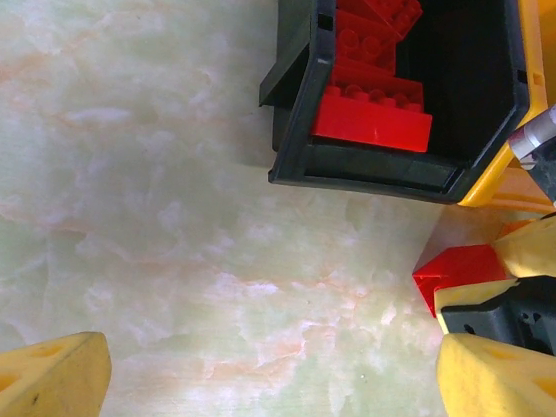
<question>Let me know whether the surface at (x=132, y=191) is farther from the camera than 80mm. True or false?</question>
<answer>true</answer>
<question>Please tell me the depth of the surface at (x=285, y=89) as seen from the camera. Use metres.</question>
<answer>0.201</answer>
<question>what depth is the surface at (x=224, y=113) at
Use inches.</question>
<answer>8.8</answer>
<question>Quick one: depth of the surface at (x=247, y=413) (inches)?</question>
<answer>7.9</answer>
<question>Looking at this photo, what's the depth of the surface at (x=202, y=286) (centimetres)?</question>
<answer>20.3</answer>
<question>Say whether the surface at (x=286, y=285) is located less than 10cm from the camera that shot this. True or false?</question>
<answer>false</answer>
